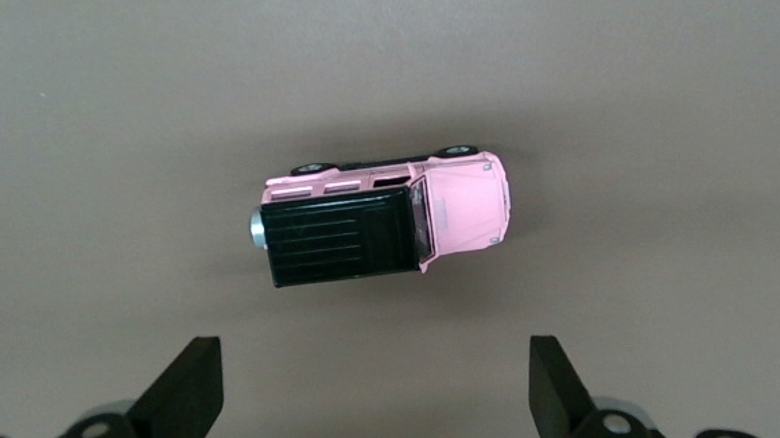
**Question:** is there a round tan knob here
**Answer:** No

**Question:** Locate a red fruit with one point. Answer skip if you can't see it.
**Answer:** skip

**Question:** How much does the wrist need to advance for the fingertips to be even with the jeep near (385, 219) in centimeters? Round it. Answer skip if you can't see it.
**Answer:** 9

